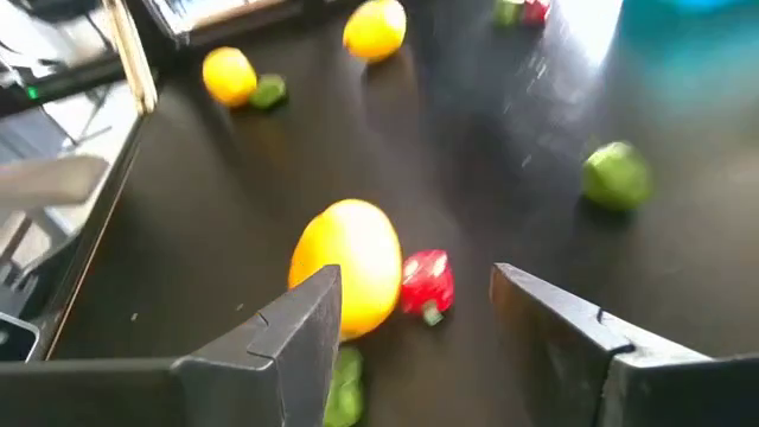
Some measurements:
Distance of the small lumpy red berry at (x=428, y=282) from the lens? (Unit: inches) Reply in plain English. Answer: The estimated depth of the small lumpy red berry at (x=428, y=282) from the camera is 7.9 in.
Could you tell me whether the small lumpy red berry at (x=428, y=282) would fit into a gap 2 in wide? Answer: yes
